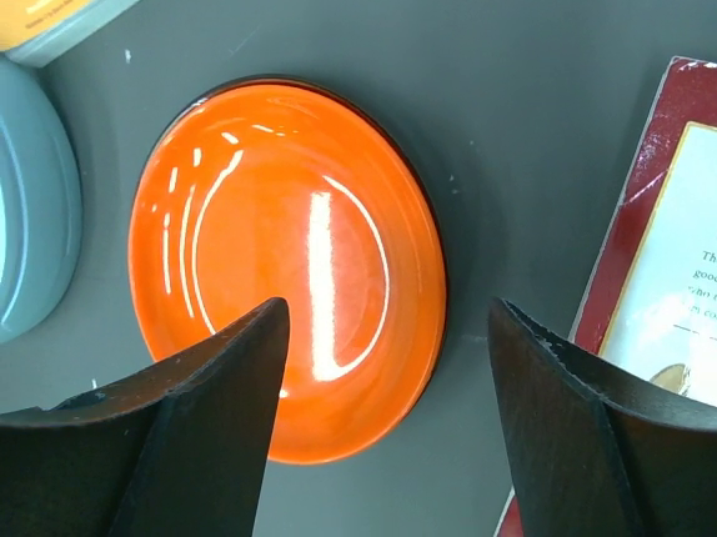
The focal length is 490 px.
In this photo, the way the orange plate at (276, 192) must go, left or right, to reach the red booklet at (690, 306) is right.
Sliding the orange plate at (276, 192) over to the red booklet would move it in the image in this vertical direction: down.
